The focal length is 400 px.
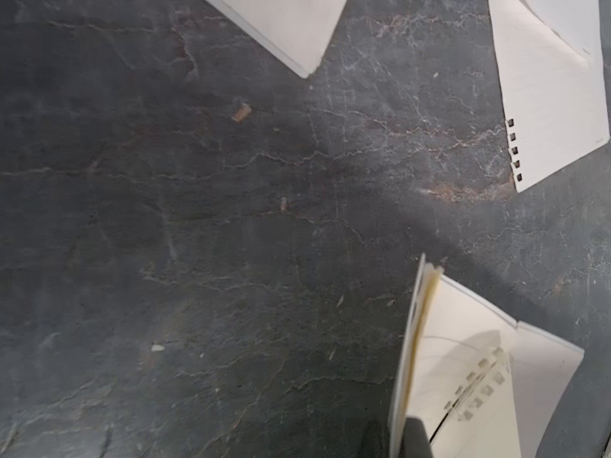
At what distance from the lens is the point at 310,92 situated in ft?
0.607

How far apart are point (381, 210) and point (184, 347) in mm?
109

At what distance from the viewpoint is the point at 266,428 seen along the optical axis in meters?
0.183

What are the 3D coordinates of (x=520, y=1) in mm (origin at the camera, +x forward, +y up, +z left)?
(260, 155, -156)

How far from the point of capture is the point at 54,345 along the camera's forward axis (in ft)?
0.483

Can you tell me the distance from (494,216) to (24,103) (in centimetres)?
24.8

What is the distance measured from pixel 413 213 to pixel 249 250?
0.319 ft

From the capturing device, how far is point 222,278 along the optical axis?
171 mm

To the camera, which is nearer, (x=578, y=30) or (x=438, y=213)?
(x=438, y=213)

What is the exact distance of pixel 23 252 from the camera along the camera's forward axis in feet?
0.466

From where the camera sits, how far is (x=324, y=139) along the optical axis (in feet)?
0.623

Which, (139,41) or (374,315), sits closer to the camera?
(139,41)

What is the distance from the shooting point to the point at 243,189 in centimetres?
17.3

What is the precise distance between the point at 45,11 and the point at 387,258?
0.533 ft

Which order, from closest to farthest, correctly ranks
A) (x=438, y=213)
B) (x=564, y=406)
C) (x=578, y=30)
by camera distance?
(x=438, y=213) < (x=578, y=30) < (x=564, y=406)

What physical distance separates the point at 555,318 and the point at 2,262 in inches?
13.90

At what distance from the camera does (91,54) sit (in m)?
0.147

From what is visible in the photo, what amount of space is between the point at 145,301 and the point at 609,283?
1.403ft

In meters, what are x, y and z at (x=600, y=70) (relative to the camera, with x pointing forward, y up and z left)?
(0.328, 0.143, -0.282)

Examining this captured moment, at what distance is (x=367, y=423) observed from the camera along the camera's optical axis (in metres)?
0.211

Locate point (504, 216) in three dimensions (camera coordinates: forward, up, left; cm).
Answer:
(26.4, 0.8, -14.5)

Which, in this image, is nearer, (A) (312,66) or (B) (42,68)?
(B) (42,68)

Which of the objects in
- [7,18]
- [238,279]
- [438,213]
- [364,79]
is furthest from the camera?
[438,213]
